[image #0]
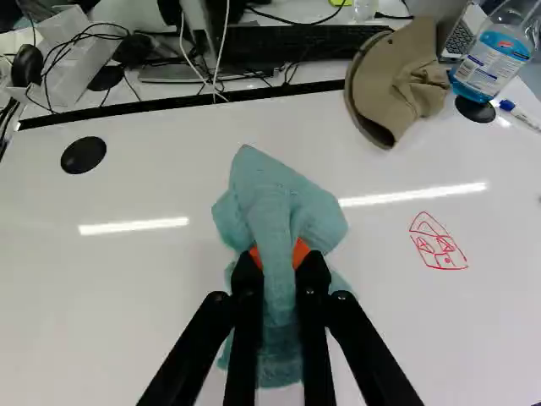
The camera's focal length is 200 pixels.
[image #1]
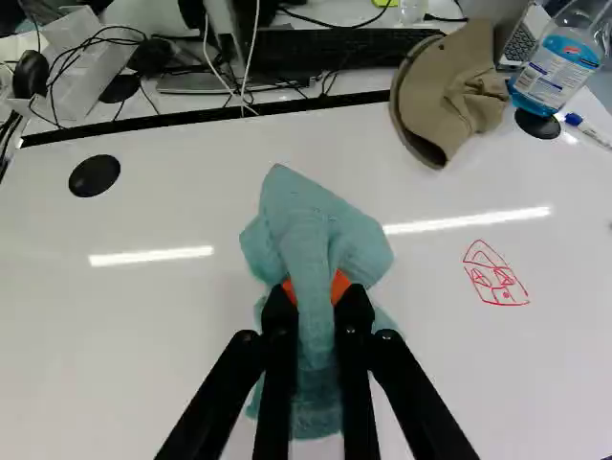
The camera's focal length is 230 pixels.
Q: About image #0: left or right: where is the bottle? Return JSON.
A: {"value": "right"}
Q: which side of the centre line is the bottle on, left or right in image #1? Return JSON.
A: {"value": "right"}
